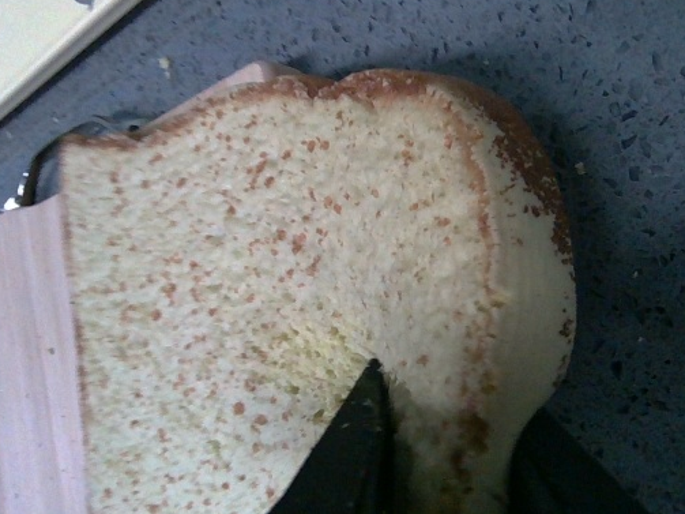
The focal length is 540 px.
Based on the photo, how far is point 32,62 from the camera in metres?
0.236

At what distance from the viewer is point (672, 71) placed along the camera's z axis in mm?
92

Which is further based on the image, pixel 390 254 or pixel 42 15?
pixel 42 15

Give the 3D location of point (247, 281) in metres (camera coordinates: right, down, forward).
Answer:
(-0.020, 0.005, 0.114)

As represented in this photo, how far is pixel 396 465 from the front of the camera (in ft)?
0.266

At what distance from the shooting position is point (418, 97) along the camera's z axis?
0.085 metres

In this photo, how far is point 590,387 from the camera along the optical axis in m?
0.105

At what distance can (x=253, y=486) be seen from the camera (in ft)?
0.381

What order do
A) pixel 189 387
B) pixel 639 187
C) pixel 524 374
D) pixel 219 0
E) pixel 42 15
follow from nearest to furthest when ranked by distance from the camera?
pixel 524 374, pixel 639 187, pixel 189 387, pixel 219 0, pixel 42 15

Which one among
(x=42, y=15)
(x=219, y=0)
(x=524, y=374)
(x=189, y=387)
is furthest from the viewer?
(x=42, y=15)

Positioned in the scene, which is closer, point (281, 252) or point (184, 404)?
point (281, 252)

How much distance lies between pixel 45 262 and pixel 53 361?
38 mm

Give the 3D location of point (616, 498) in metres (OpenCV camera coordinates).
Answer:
(0.034, 0.030, 0.065)

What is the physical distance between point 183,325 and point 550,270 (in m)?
0.086

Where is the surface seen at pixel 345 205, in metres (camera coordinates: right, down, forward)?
(0.001, -0.009, 0.096)

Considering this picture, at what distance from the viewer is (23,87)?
23.5cm

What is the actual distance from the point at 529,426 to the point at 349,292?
3.7 centimetres

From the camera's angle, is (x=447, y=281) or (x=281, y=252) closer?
(x=447, y=281)

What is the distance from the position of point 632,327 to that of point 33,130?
248mm

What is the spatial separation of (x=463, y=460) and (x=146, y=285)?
9.2 cm

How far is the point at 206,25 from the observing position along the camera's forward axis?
16.9 centimetres

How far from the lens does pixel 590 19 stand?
10.0 cm

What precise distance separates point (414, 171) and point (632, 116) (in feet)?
0.149
